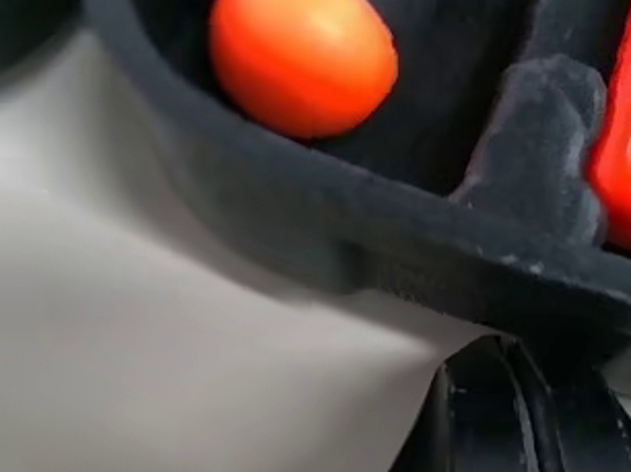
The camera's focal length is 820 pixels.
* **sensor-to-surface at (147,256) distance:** 10.8 centimeters
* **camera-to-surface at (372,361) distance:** 10.1 centimeters
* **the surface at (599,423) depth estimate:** 6.8 centimeters
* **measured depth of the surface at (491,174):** 8.8 centimeters
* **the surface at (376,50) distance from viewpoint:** 9.9 centimeters
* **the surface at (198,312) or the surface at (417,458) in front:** The surface at (417,458)
